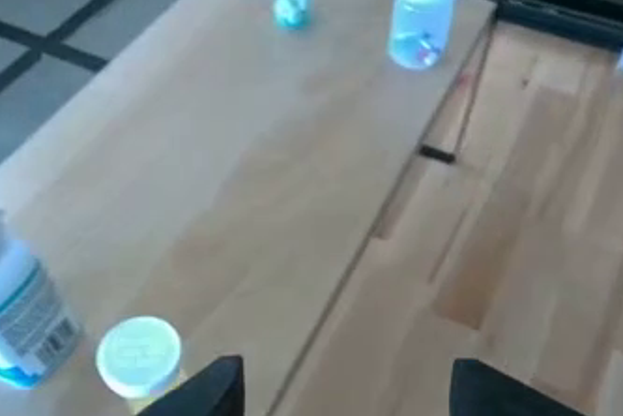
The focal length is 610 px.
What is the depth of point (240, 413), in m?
0.096
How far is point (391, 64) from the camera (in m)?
0.363
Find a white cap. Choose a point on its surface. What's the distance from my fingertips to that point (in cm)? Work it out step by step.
Where the fingertips would meet: at (360, 389), depth ≈ 11.0 cm
White cap: at (139, 353), depth ≈ 18.9 cm
Forward = object depth - fingertip depth = 18.9 - 11.0 = 7.9 cm
Right of the fingertips ≈ -6.1 cm
Down from the fingertips ≈ 0.3 cm
Total distance = sqrt(forward^2 + right^2 + down^2) = sqrt(7.9^2 + (-6.1)^2 + 0.3^2) = 10.0 cm
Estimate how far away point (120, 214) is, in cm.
30.1
